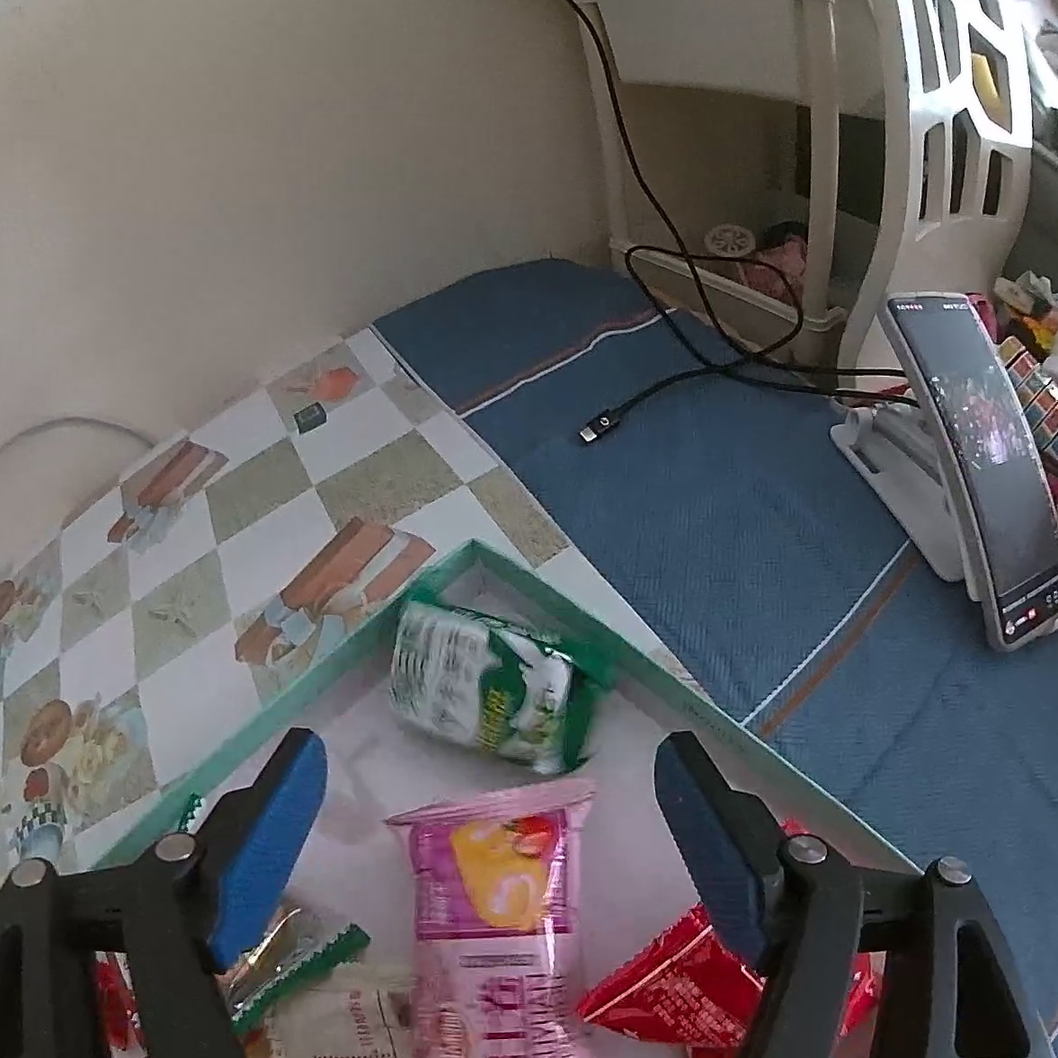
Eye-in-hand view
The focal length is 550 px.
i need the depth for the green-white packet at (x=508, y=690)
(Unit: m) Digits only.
0.175

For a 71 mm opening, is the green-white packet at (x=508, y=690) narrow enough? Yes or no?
Yes

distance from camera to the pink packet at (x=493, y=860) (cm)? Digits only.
13.9

